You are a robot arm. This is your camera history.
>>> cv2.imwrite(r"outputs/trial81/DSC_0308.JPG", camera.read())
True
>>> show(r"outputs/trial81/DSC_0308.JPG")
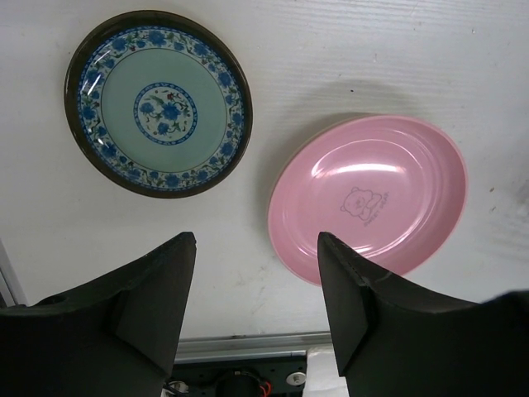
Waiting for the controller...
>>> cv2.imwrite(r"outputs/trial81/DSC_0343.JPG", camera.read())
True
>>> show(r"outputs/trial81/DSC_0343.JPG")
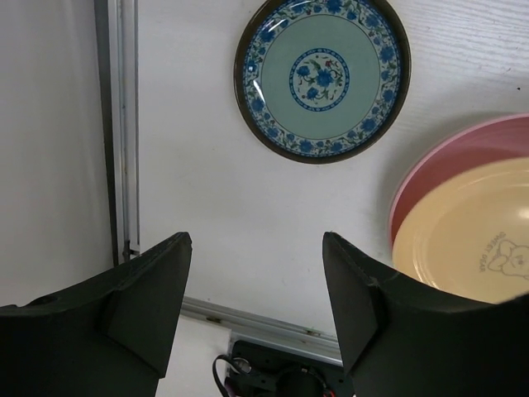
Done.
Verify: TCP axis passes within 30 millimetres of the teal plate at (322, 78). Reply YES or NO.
NO
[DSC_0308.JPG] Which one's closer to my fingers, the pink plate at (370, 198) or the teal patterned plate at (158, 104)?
the teal patterned plate
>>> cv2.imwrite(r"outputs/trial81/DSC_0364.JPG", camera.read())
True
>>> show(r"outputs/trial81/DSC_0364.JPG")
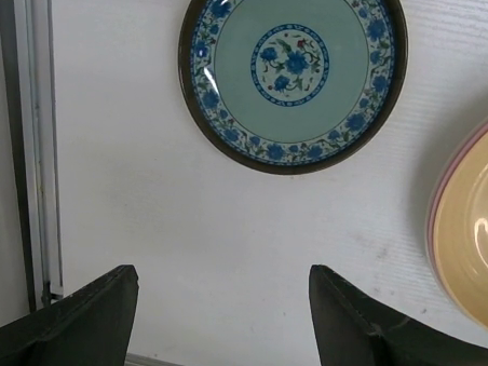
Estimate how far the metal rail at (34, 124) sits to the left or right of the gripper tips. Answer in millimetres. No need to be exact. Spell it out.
left by one hundred sixty-eight millimetres
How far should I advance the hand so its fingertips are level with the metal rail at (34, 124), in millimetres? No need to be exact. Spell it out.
two hundred fifteen millimetres
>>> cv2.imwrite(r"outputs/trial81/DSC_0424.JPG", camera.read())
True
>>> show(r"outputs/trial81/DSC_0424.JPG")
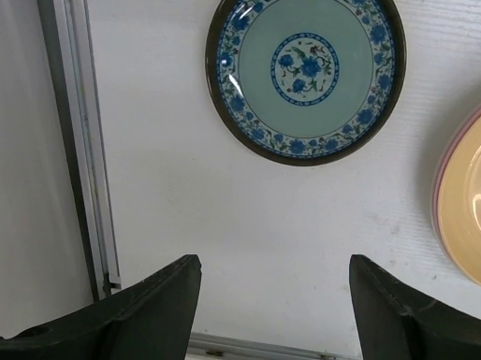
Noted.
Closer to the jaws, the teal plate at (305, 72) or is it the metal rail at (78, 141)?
the teal plate
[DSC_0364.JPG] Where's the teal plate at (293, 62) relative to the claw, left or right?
right
